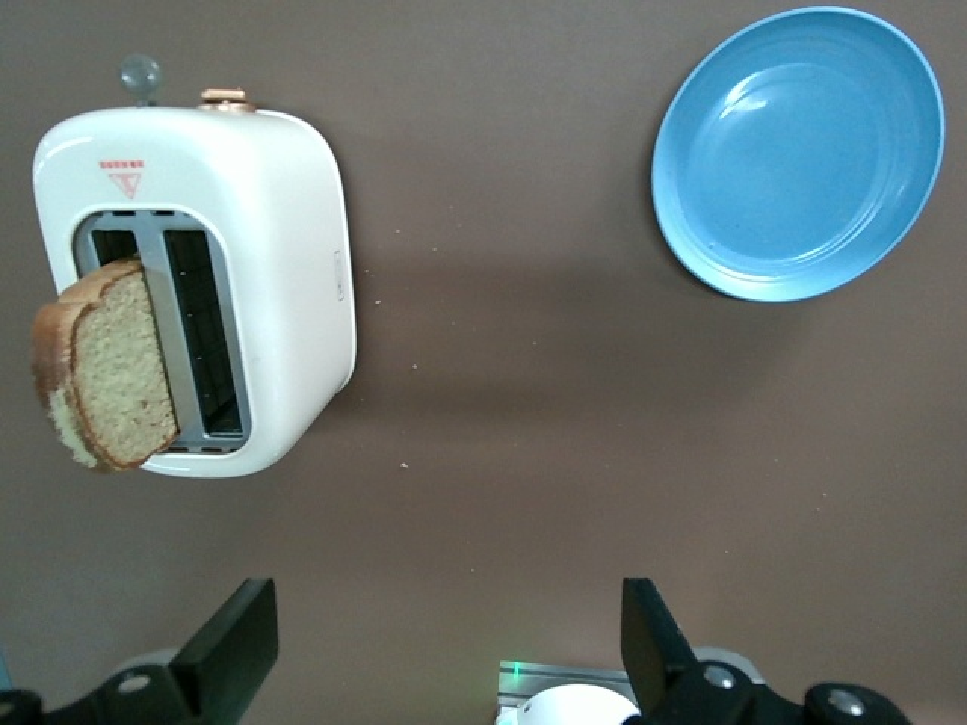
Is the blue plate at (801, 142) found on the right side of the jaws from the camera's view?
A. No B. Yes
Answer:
B
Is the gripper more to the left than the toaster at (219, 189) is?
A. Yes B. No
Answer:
B
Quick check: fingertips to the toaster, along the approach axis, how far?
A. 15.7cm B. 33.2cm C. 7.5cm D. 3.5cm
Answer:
A
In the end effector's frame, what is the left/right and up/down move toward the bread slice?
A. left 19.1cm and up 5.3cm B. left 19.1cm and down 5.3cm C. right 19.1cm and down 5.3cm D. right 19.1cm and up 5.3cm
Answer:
A
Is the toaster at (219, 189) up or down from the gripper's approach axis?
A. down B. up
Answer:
B
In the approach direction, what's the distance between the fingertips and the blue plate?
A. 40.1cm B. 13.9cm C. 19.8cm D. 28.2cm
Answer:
D
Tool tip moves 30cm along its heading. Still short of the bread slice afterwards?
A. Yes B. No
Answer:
B
